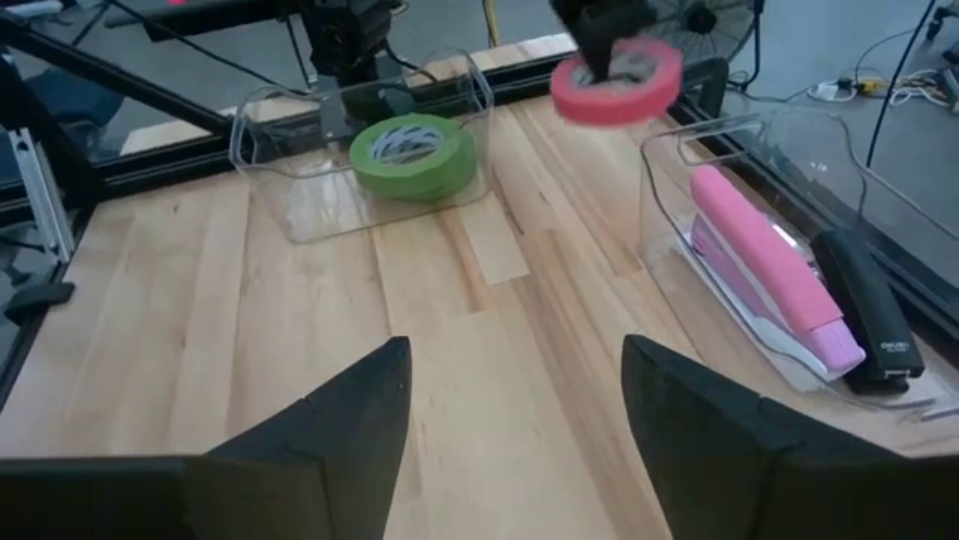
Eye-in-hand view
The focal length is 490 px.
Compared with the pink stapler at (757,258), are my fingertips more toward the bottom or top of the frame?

bottom

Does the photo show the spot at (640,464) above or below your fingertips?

below

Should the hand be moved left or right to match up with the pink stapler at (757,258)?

right

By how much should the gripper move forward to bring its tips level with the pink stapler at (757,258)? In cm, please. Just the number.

23.3

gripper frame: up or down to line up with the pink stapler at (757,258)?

down

